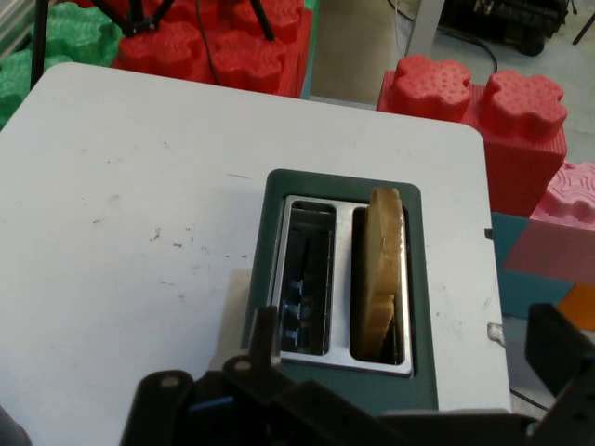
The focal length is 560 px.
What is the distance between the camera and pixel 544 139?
0.882 metres

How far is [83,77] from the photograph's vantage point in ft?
2.512

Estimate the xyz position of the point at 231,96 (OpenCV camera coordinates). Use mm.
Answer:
(-91, -172, 764)

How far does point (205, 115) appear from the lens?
0.734 meters

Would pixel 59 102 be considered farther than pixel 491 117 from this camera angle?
No

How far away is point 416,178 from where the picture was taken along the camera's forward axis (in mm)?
689

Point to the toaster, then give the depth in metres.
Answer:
[422, 307], 0.384 metres

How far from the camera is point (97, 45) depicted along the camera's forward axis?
940 mm

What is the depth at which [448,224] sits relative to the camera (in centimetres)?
64.6

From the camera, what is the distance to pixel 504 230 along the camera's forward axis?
3.368 feet

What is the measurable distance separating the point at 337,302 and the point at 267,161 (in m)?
0.343

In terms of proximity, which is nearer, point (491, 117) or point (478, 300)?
point (478, 300)

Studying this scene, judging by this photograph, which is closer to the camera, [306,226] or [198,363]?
[306,226]

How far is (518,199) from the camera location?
962 millimetres

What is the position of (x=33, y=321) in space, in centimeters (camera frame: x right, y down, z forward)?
(-24.7, 9.3, 53.0)

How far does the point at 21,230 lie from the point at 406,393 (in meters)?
0.447

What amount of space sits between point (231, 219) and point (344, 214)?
0.225 metres

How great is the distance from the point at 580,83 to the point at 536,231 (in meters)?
1.119
